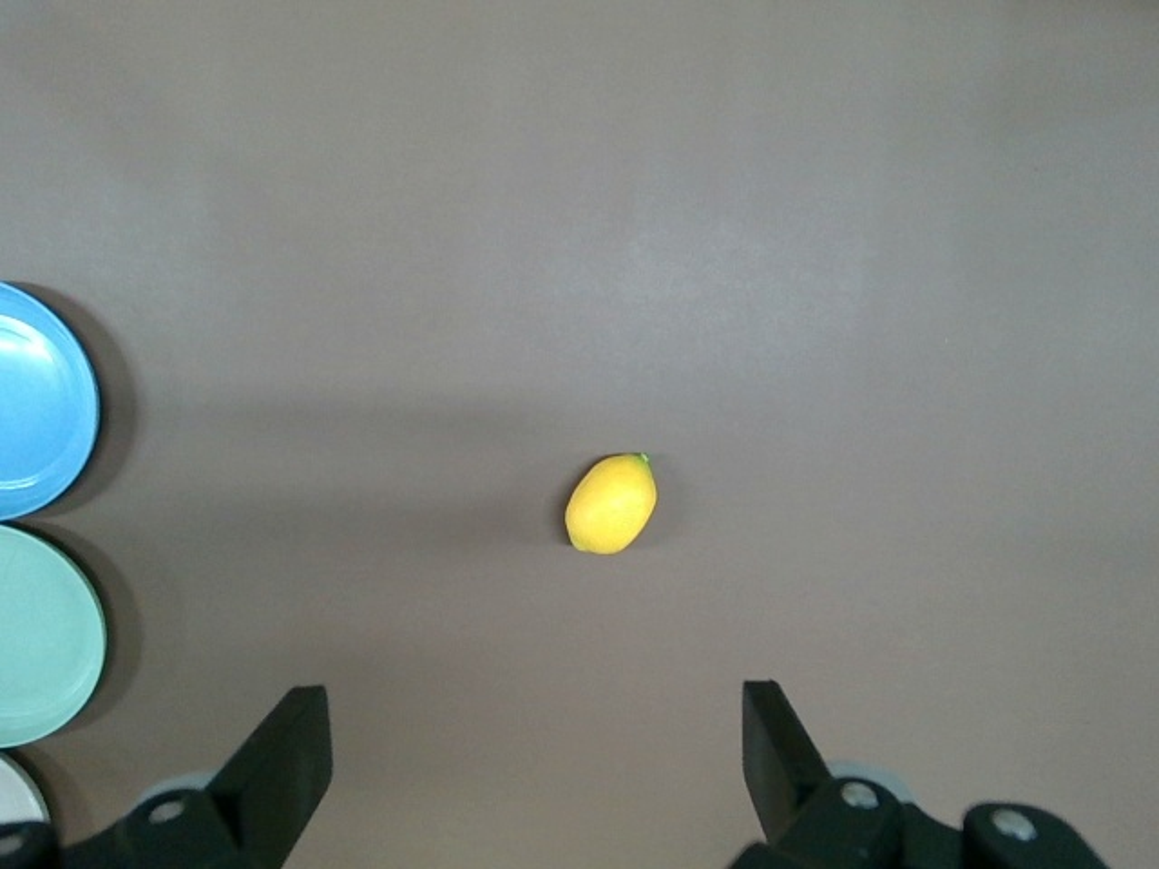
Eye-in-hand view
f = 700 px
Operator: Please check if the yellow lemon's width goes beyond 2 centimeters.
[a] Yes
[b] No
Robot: a
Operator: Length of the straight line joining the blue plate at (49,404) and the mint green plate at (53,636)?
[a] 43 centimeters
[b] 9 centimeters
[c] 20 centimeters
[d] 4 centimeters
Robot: c
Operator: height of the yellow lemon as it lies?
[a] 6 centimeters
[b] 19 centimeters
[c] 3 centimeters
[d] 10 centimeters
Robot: a
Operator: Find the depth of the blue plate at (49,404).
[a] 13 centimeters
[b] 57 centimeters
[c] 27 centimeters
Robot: b
